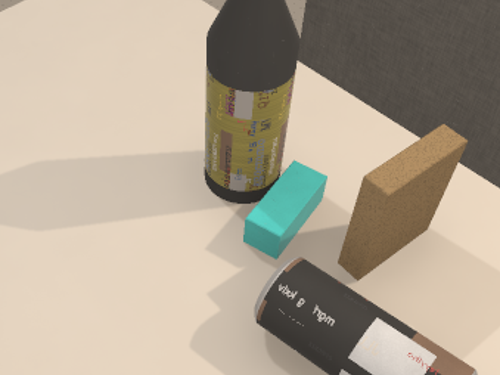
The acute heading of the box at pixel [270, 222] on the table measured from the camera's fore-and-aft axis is 28°.
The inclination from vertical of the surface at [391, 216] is 0°.
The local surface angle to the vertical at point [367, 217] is 0°.
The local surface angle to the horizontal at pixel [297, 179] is 0°.
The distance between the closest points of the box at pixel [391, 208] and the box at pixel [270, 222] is 3.8 cm.
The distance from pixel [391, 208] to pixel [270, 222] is 8.8 cm.
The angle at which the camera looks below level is 49°.
